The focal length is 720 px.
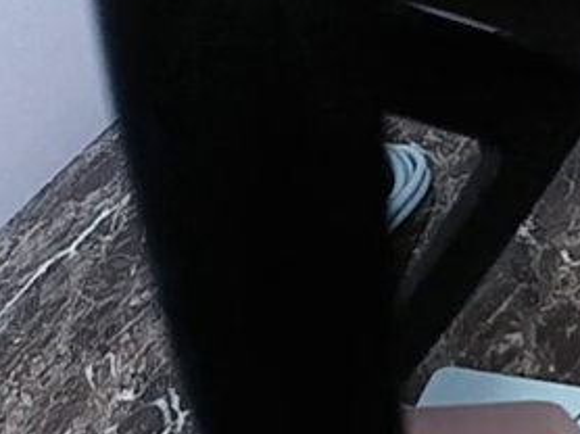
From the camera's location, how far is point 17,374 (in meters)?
0.462

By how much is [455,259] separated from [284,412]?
0.103 metres

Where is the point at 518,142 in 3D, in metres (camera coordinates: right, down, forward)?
(0.043, -0.014, 0.129)

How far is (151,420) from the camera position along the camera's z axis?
1.234 ft

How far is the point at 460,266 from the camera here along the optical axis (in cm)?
13.2

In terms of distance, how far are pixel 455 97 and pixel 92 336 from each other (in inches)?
15.12

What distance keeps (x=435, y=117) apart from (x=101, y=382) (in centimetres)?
34.5

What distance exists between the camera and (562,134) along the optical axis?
13.0 centimetres

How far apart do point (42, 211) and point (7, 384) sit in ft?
0.788

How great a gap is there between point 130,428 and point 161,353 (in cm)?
5.6

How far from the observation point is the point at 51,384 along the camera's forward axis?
17.23 inches

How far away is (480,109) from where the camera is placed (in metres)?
0.129

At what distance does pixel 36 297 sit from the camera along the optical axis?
537 mm

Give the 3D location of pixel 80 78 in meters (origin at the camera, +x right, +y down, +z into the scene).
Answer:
(-0.240, -0.158, 0.787)

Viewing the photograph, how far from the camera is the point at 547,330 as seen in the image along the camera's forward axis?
32.1 cm

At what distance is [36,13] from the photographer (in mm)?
734

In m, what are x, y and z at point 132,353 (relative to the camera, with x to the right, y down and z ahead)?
(-0.099, 0.083, 0.432)
